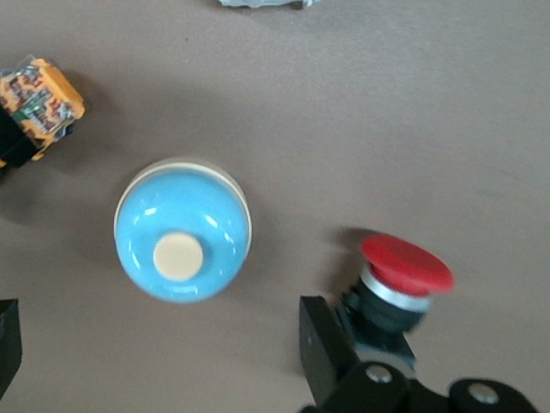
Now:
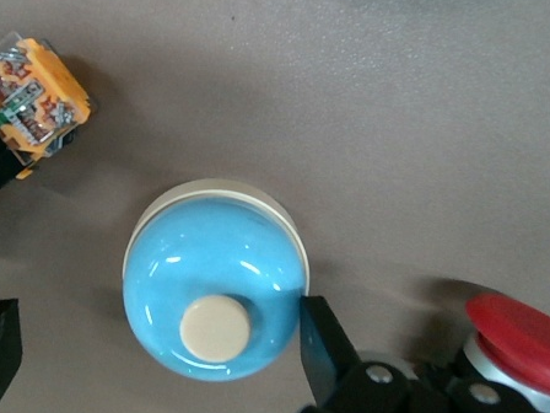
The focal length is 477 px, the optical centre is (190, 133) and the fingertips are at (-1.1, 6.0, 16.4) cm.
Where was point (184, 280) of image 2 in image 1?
[157, 225]
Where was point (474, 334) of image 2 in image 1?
[367, 264]
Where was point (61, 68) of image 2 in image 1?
[63, 79]
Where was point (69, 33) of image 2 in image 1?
[67, 54]
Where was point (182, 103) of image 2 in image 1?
[152, 102]
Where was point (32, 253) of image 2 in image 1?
[44, 219]
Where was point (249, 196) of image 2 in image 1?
[205, 167]
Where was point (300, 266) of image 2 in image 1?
[244, 219]
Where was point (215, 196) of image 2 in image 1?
[180, 168]
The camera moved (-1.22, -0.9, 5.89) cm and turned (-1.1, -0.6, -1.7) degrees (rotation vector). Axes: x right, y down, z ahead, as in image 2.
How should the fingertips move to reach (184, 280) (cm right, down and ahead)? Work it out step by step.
Same point in image 1: (157, 225)
Lens distortion: small
Corrected for the turn = (157, 225) rotated by (1.1, 0.6, 1.7) degrees = (160, 215)
Parallax in y = 215 − 280 = -65 px
Pixels from centre = 215 − 133 = 82 px
Depth = (focal length × move down − pixels from centre × move ahead) / parallax = (477 × (-0.9) − 82 × 5.89) / (-65) = (-429.3 − 482.98) / (-65) = -912.28 / (-65) = 14.0 cm
Right of the camera = (x − centre x) × depth / focal length = (184 − 190) × 14.0 / 477 = -0.2 cm
Down from the camera = (y − centre y) × depth / focal length = (280 − 133) × 14.0 / 477 = 4.3 cm
Offset = (right, down, depth) − fingertips = (-0.2, 4.3, 14.0) − (-1.1, 6.0, 16.4) = (0.9, -1.7, -2.4) cm
If I closed now, would that point be between the fingertips? no
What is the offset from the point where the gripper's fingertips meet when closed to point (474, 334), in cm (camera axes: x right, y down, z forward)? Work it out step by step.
Same point in image 1: (367, 264)
Lens distortion: small
Corrected for the turn = (367, 264) rotated by (1.1, 0.6, 1.7) degrees = (368, 260)
Parallax in x = 368 − 474 = -106 px
Pixels from centre = 368 − 190 = 178 px
Depth = (focal length × move right − pixels from centre × move ahead) / parallax = (477 × (-1.22) − 178 × 5.89) / (-106) = (-581.94 − 1048.42) / (-106) = -1630.36 / (-106) = 15.4 cm
Right of the camera ≈ 9.3 cm
Down from the camera ≈ 6.6 cm
Offset = (right, down, depth) − fingertips = (9.3, 6.6, 15.4) − (-1.1, 6.0, 16.4) = (10.4, 0.6, -1.0) cm
If I closed now, would that point be between the fingertips? no
